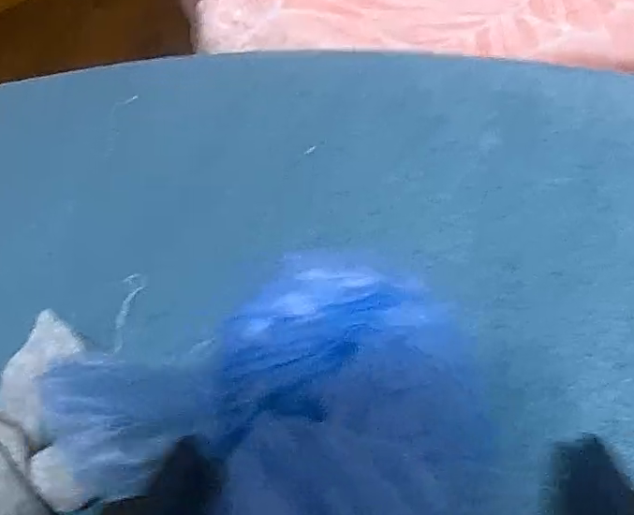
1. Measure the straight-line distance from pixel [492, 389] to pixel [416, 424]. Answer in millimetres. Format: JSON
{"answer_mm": 22}
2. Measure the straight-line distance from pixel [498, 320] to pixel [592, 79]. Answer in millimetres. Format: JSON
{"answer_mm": 140}
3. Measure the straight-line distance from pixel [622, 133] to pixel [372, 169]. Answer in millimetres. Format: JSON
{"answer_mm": 96}
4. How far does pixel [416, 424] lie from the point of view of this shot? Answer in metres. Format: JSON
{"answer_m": 0.126}
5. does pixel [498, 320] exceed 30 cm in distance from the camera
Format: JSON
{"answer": false}
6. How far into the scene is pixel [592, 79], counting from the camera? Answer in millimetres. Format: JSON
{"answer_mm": 220}
